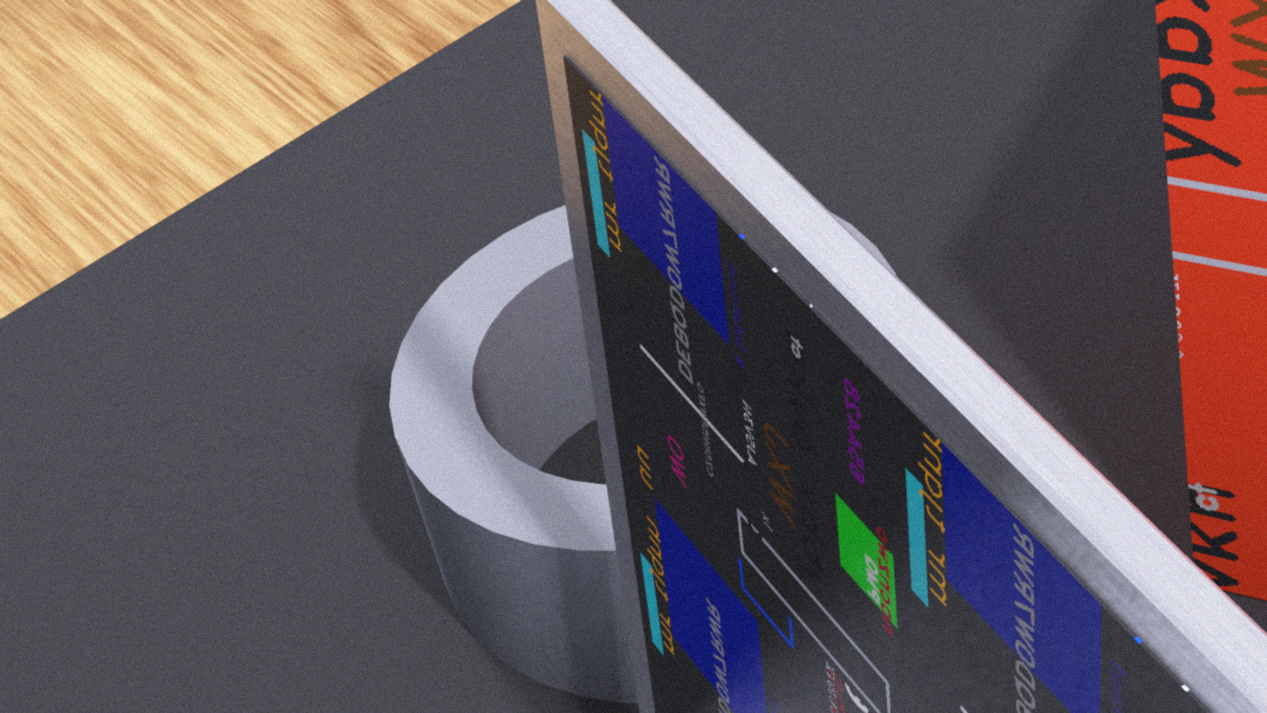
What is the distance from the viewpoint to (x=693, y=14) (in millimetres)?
766

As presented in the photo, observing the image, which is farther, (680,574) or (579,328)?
(579,328)

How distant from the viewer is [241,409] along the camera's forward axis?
684 mm

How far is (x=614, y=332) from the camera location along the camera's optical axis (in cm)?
47.5

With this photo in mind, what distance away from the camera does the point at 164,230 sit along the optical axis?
2.427 feet

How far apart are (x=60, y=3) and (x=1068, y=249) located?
1.666 m

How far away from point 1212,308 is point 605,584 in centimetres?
13.2

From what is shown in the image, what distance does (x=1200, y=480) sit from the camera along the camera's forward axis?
0.568 meters

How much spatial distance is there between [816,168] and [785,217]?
0.319 meters

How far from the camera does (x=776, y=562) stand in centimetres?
44.7

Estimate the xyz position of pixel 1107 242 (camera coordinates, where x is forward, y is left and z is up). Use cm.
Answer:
(67.1, -11.2, 2.7)

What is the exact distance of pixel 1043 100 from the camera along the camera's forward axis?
0.713 metres

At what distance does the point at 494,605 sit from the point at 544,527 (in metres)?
0.032

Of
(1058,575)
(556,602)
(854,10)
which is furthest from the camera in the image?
(854,10)

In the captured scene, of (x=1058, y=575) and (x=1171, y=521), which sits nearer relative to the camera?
(x=1058, y=575)

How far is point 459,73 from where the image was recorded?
766 millimetres

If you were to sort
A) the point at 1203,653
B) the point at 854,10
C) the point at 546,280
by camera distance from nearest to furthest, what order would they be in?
the point at 1203,653, the point at 546,280, the point at 854,10

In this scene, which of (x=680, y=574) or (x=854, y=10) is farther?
(x=854, y=10)

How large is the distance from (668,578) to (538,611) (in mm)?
86

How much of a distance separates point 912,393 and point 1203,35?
0.471 ft

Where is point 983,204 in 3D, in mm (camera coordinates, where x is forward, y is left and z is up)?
(689, -85, 37)

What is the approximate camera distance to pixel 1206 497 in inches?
22.44

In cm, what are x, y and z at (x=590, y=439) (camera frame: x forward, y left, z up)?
(65.5, 1.0, -1.9)
